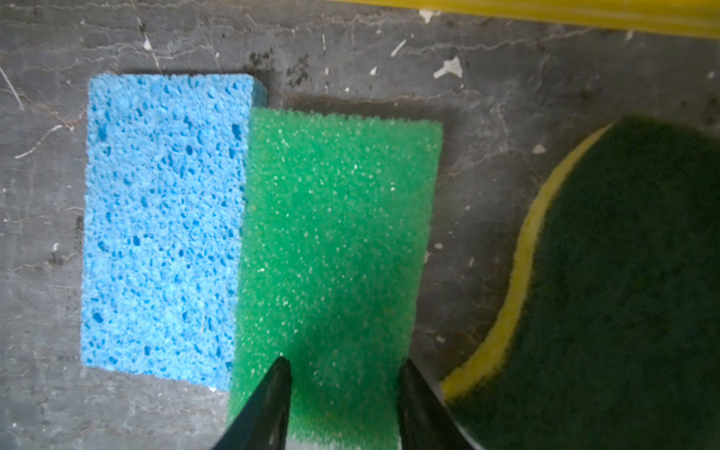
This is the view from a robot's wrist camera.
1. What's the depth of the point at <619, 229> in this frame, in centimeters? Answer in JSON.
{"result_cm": 7.5}
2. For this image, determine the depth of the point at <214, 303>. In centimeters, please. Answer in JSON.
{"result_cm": 10.3}
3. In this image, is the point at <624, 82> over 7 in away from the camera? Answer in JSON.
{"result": false}
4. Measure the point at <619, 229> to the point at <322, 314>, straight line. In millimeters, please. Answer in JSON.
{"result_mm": 96}
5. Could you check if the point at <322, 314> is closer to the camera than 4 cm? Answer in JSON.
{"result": false}
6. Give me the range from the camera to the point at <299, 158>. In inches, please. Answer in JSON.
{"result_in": 3.6}
